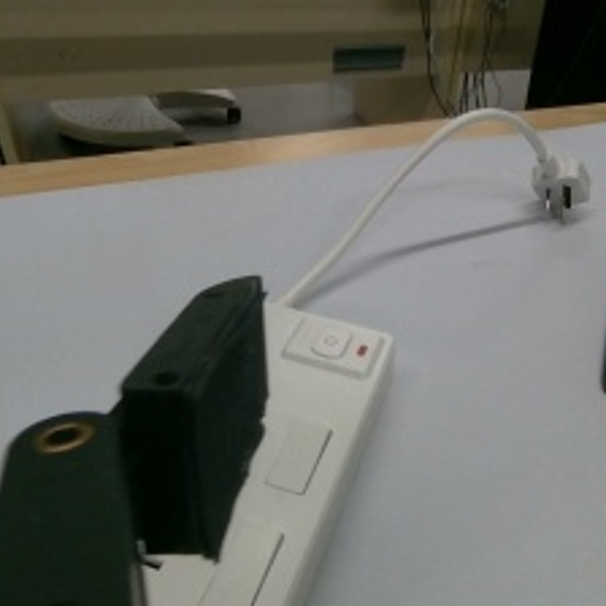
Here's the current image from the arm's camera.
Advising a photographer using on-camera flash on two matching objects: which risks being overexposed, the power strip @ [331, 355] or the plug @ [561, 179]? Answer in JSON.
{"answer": "the power strip"}
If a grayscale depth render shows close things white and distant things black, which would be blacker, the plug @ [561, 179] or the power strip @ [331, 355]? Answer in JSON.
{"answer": "the plug"}
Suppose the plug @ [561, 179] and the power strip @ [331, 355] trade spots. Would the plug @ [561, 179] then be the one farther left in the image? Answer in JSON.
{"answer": "yes"}
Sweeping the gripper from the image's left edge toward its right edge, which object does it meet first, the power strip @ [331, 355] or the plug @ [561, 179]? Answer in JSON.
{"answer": "the power strip"}
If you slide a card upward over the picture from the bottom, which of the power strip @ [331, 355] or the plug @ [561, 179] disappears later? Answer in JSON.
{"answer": "the plug"}
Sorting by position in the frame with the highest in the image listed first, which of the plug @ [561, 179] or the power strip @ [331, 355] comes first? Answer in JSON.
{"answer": "the plug"}
